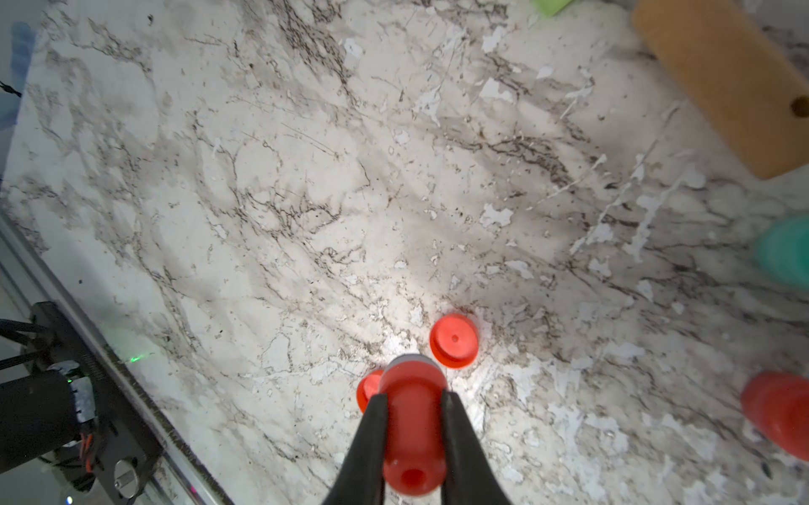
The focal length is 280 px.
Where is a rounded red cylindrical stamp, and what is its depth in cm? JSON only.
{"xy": [414, 381], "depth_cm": 9.1}
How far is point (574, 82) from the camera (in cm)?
13.4
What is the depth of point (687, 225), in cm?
12.2
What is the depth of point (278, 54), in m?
0.19
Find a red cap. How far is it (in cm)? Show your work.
Location: (453, 333)
Opposite edges: (429, 340), (478, 340)
Size in pixels = 478 - 429 = 49 px
True size ≈ 2.5 cm
Distance = focal length * true size / size in pixels = 280 * 2.5 / 49 = 14.3 cm
